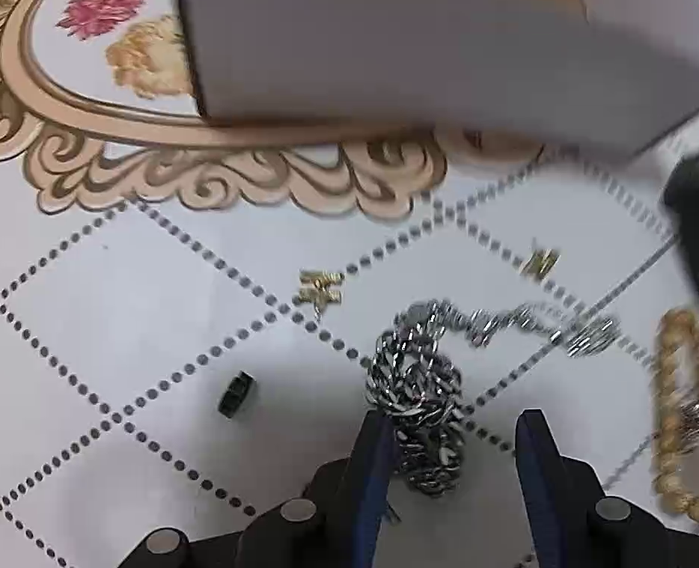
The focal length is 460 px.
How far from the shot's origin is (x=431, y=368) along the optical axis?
0.14m

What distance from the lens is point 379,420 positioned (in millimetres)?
106

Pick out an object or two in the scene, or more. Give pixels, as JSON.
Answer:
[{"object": "silver chain necklace", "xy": [422, 386]}, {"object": "round table", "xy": [37, 319]}, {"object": "small black ring", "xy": [235, 394]}]

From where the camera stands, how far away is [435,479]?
0.420ft

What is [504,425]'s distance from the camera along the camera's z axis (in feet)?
0.44

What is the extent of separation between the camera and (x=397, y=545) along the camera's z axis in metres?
0.12

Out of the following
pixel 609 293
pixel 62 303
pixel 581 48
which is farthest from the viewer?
pixel 609 293

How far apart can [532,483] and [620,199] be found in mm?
130

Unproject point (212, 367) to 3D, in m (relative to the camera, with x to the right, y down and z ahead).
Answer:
(-0.041, 0.023, 0.129)

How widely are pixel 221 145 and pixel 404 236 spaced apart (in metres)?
0.07

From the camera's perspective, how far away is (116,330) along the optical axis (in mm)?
127

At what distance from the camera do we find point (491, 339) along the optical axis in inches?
5.56

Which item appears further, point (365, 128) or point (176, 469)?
point (365, 128)

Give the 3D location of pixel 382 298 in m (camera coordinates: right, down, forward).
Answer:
(0.010, 0.004, 0.140)

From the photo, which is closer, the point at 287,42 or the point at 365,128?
the point at 287,42

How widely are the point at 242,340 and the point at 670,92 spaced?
16.0 centimetres

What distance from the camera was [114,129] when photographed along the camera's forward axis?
14.1 centimetres

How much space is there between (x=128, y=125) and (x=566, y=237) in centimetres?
16.3
